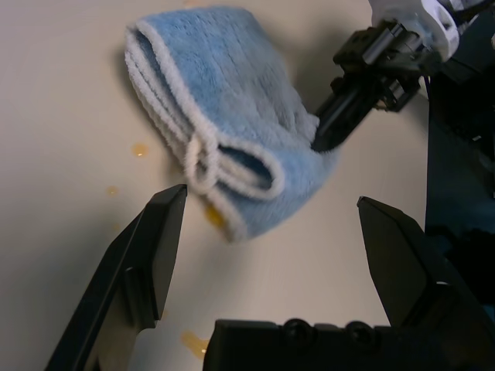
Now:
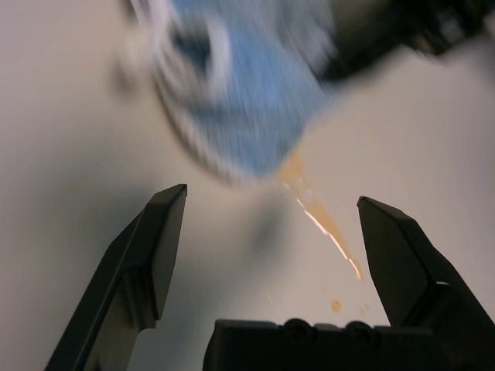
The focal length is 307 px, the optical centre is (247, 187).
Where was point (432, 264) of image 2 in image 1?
on the gripper
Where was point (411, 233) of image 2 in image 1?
on the gripper
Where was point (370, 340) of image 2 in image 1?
on the gripper
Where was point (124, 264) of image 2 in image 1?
on the gripper
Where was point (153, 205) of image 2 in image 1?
on the gripper
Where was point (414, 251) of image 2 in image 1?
on the gripper
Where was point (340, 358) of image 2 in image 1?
on the gripper
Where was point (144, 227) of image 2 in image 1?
on the gripper
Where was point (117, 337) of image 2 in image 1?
on the gripper
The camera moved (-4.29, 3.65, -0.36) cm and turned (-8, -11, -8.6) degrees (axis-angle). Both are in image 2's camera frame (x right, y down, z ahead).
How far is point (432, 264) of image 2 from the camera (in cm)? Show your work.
Same point in image 1: it moves with the camera, so can't triangulate
Depth: about 8.2 cm
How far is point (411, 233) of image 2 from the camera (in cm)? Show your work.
Same point in image 1: it moves with the camera, so can't triangulate
Depth: about 9.3 cm
